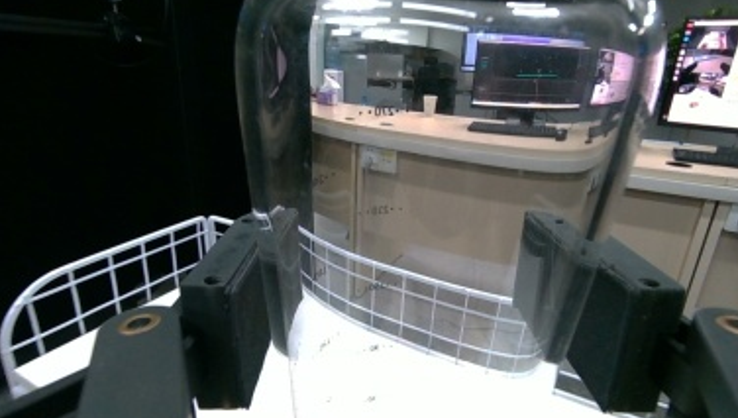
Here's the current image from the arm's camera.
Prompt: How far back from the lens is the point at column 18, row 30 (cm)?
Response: 104.4

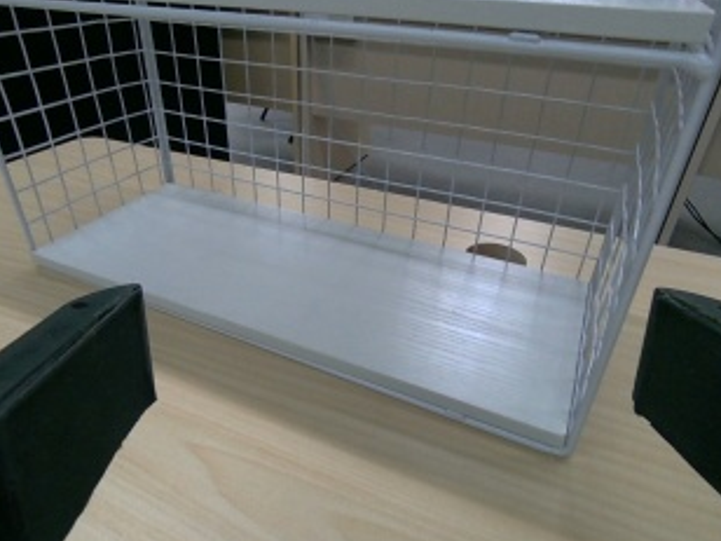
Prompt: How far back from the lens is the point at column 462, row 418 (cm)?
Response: 27.8

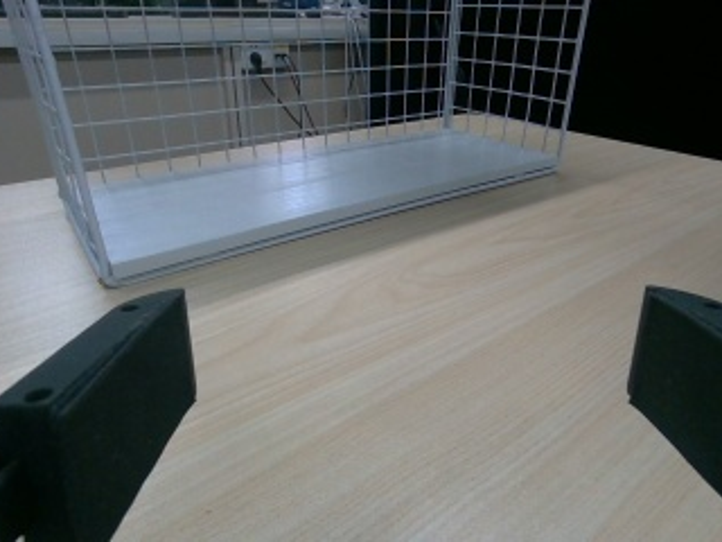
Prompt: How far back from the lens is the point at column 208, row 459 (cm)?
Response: 16.7

